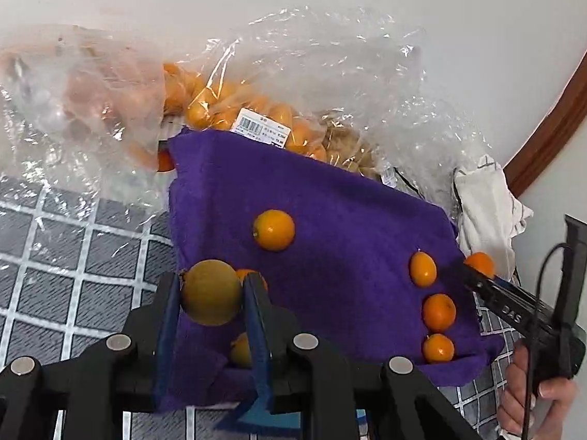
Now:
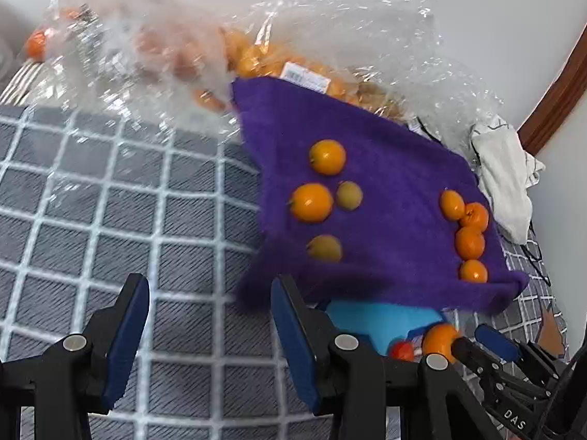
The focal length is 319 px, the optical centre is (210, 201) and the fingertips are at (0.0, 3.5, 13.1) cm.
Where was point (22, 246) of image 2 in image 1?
out of view
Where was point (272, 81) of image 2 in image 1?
[216, 138]
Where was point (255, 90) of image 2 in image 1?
[194, 152]
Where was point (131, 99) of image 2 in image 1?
[59, 161]
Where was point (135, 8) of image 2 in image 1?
[66, 57]
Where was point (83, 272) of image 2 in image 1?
out of view
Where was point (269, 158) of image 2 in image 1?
[197, 240]
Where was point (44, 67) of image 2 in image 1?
out of view
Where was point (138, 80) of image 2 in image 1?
[68, 138]
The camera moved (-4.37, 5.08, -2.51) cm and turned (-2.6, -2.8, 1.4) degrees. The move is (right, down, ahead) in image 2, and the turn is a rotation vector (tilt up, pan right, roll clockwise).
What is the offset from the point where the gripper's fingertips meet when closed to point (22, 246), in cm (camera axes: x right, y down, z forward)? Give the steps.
Same point in image 1: out of view, so can't triangulate
Depth by eye ~ 18.3 cm
Right of the camera ~ -12.4 cm
Down from the camera ~ 3.0 cm
Offset = (right, down, depth) - fingertips = (-12.4, 3.0, 18.3) - (0.0, 3.5, 13.1) = (-12.4, -0.5, 5.2) cm
Between the fingers? no
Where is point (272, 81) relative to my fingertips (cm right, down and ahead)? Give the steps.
Same point in image 1: (216, 138)
Lens distortion: too large to triangulate
Depth by eye ~ 30.0 cm
Right of the camera ~ 6.3 cm
Down from the camera ~ -12.1 cm
Offset = (right, down, depth) - fingertips = (6.3, -12.1, 30.0) - (0.0, 3.5, 13.1) = (6.3, -15.6, 16.9) cm
Between the fingers? no
